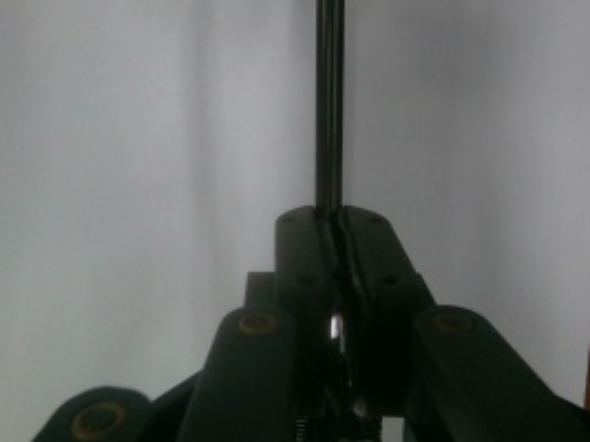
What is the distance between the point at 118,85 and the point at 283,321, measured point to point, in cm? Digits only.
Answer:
10.3
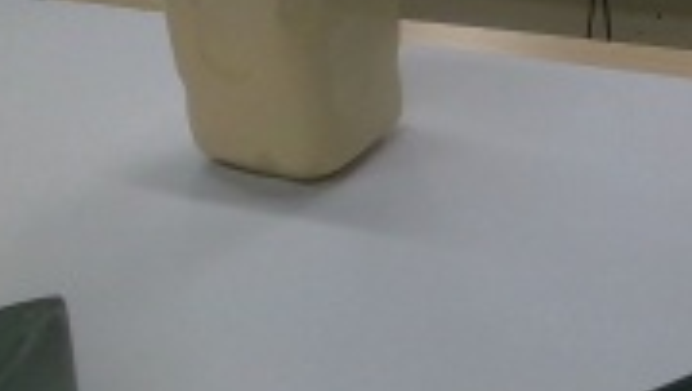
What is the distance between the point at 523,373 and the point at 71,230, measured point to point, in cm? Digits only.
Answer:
20.3
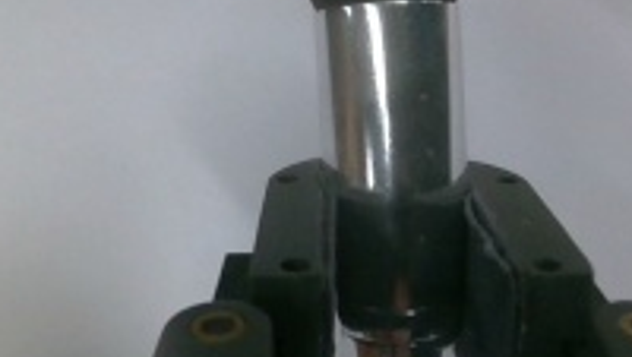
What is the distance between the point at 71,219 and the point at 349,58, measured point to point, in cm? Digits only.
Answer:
11.4
